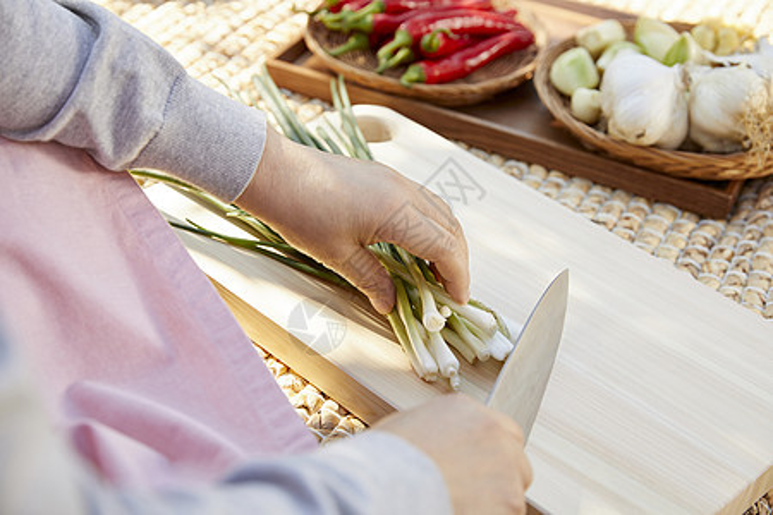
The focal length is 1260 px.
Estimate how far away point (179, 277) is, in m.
0.61
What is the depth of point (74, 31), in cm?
62.0
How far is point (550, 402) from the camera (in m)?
0.67
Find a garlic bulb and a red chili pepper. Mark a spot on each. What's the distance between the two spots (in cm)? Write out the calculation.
Garlic bulb: at (645, 102), depth: about 83.3 cm
Red chili pepper: at (445, 23), depth: about 99.8 cm
Offset in the image plane: about 14.9 cm
Depth offset = 99.8 - 83.3 = 16.5 cm
Total distance = sqrt(offset in the image plane^2 + depth offset^2) = sqrt(14.9^2 + 16.5^2) = 22.2 cm
